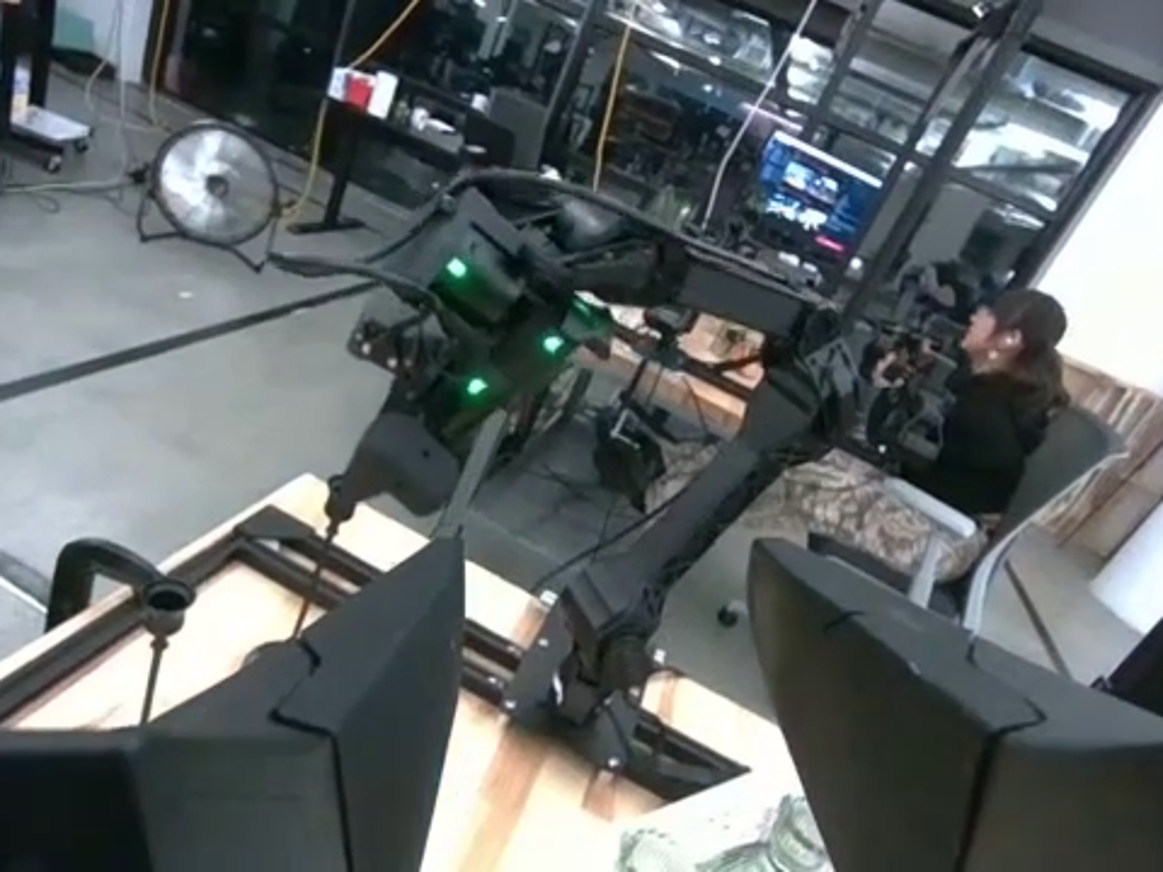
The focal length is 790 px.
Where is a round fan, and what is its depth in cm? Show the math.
Location: (214, 178)
Endpoints: (168, 220), (261, 150)
Apparent span = √((261 − 168)² + (220 − 150)²) = 116 px
Real span ≈ 56.3 cm
Distance = focal length × real span ÷ apparent span = 790 × 56.3 ÷ 116 = 383.4 cm
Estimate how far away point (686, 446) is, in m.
2.464
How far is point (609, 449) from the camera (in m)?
2.651
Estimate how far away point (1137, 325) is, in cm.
415.5
